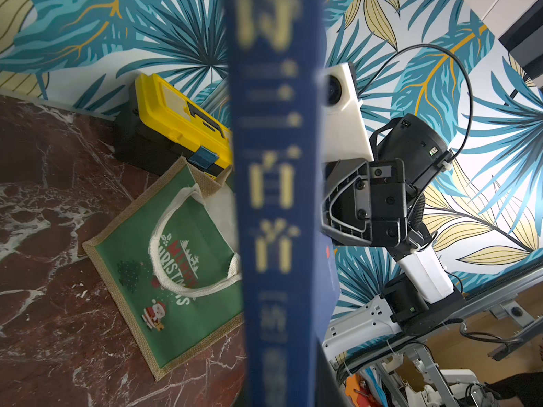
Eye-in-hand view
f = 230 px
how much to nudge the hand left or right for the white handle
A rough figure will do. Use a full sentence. The left-right offset of the white handle with respect to the end effector is 123 millimeters to the left.
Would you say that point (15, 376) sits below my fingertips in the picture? Yes.
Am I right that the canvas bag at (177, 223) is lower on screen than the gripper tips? No.
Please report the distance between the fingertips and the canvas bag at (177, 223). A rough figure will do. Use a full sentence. The straight-line distance between the gripper tips and the canvas bag at (177, 223) is 328 millimeters.
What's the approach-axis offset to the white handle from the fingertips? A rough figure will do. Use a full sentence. The approach-axis offset between the TCP and the white handle is 186 millimeters.
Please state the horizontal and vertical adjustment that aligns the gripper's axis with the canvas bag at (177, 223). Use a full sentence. In the tool frame, pointing the fingers straight at the canvas bag at (177, 223) calls for a shift of 177 millimeters to the left and 110 millimeters down.
